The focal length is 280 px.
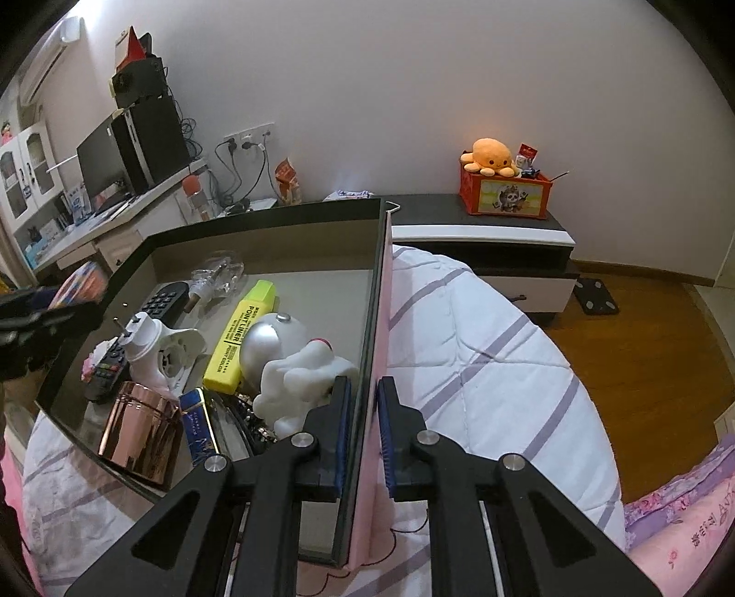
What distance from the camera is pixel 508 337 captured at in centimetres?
17.1

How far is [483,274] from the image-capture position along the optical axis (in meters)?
0.891

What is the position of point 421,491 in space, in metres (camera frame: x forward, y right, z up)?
(0.064, 0.016, -0.047)

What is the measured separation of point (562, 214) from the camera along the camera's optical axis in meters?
1.044

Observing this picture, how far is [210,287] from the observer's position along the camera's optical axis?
8.78 inches

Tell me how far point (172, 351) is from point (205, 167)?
1.262 m

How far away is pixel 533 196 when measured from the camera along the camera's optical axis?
2.708 ft

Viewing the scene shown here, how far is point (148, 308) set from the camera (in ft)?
0.691

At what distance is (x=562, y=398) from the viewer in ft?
0.440

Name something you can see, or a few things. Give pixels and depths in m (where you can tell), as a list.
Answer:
- monitor (110, 170)
- black remote (161, 299): 0.218 m
- dark TV cabinet (483, 230): 0.851 m
- yellow highlighter (244, 331)
- copper cup (138, 432): 0.111 m
- white plug adapter (156, 349): 0.147 m

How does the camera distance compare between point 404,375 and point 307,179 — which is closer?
point 404,375

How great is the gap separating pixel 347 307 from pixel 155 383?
0.147m

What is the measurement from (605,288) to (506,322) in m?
1.514

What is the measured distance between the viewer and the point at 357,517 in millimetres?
77

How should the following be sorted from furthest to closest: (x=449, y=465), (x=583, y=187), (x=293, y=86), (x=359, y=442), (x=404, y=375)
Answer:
(x=583, y=187) → (x=293, y=86) → (x=404, y=375) → (x=359, y=442) → (x=449, y=465)

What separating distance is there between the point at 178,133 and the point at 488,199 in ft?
4.198

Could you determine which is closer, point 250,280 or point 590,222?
point 250,280

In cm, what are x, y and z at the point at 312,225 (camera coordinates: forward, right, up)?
(23.5, -4.3, 7.7)
